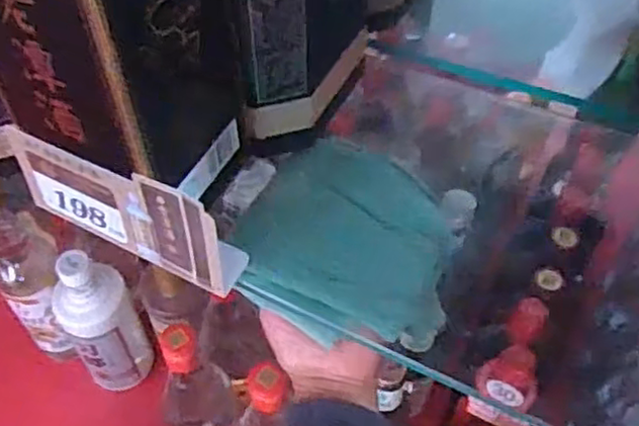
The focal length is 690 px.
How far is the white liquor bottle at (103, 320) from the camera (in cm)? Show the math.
Edges: (68, 250), (129, 389)
Real size ≈ 15.8 cm
Size in pixels = √((129 - 68)² + (389 - 250)²) = 152 px
Distance = focal length × real size / size in pixels = 690 × 15.8 / 152 = 71.7 cm
